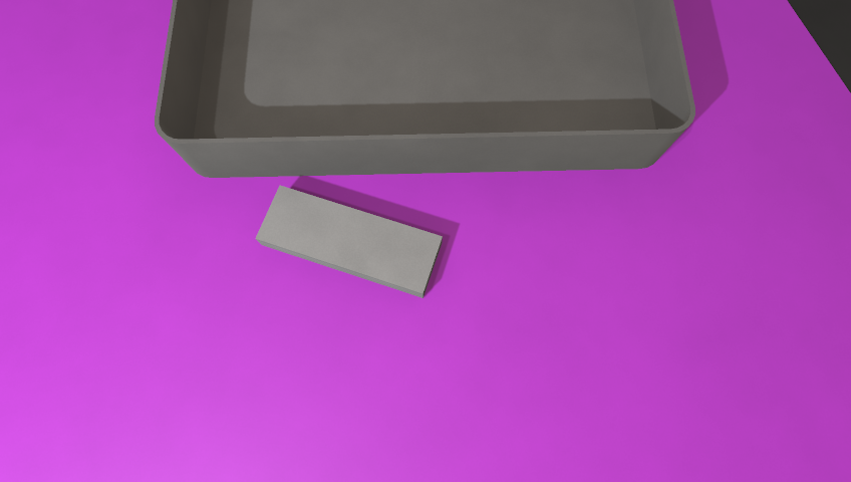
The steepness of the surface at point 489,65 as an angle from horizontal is 0 degrees.
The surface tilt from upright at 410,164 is 0 degrees.
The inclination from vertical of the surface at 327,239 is 90 degrees.
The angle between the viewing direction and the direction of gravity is 18 degrees.
